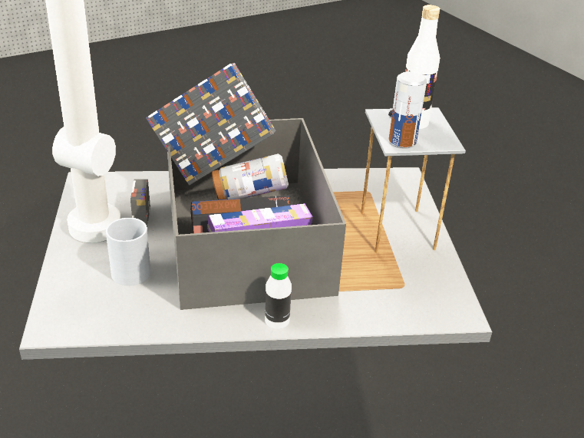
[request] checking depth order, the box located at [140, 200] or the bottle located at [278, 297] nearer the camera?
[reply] the bottle
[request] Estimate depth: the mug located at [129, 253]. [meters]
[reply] about 1.36m
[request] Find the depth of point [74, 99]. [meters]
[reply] about 1.34m
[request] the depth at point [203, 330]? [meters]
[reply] about 1.32m
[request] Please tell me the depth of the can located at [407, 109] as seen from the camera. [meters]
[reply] about 1.33m
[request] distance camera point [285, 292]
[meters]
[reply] about 1.28m
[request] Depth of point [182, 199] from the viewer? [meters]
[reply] about 1.64m
